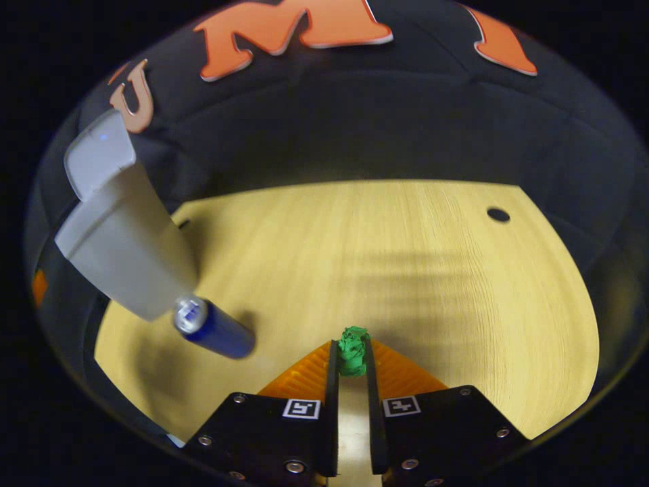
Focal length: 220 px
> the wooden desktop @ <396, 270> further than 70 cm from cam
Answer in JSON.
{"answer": false}
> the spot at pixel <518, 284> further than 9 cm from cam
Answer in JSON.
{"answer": true}
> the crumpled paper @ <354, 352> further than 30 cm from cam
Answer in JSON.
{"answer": false}
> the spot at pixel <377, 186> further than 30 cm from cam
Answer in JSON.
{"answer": true}
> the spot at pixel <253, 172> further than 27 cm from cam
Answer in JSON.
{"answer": true}
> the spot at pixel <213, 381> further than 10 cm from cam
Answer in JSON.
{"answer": true}
